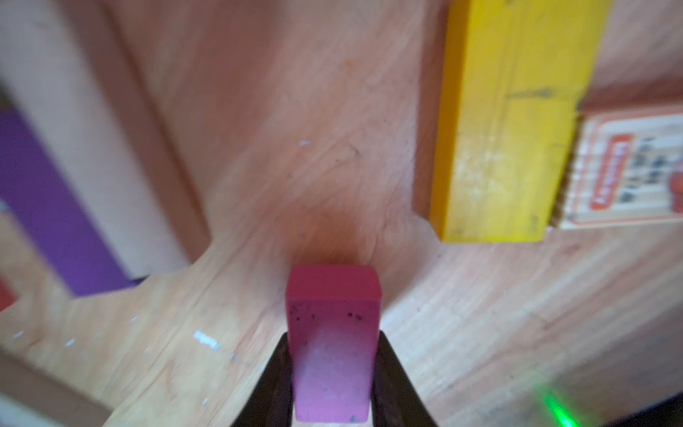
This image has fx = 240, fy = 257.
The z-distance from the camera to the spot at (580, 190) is 65 mm.
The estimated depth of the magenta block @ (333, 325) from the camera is 72 mm.
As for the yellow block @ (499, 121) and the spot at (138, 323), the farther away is the spot at (138, 323).
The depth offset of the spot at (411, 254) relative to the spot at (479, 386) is -25 mm.
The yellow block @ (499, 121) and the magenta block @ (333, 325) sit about 69 mm from each other.
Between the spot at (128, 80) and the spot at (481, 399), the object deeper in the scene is the spot at (481, 399).
